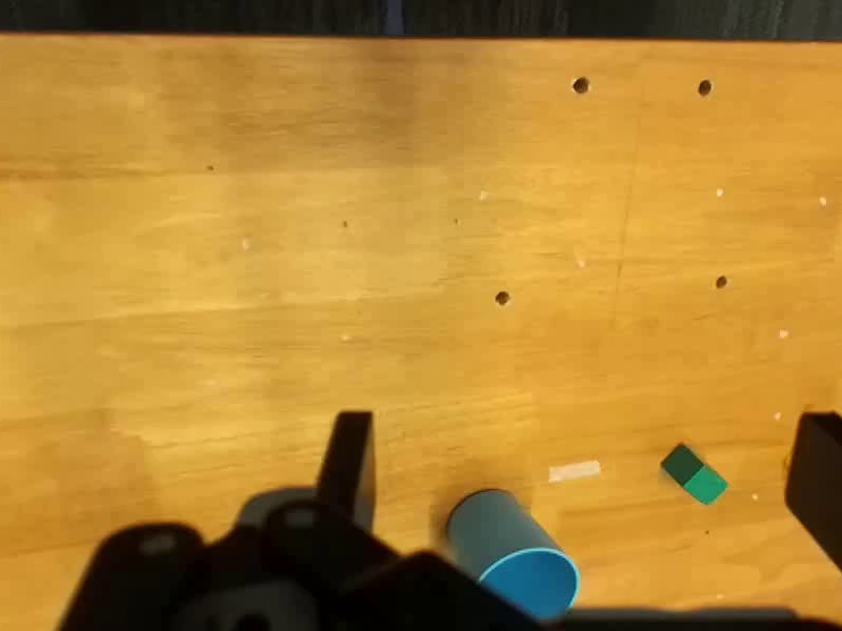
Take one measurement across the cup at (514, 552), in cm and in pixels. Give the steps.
True span ~ 10.4 cm
Edges: (454, 506), (575, 599)
Span in pixels = sqrt((575 - 454)**2 + (599 - 506)**2) = 153 px
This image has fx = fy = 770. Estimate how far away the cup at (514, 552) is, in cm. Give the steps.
Depth = focal length * true span / span in pixels = 770 * 10.4 / 153 = 52.3 cm
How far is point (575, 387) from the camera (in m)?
0.533
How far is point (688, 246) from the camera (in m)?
0.509
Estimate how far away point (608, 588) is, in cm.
62.4
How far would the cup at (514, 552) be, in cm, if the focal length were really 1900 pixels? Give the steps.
Depth = focal length * true span / span in pixels = 1900 * 10.4 / 153 = 129.2 cm
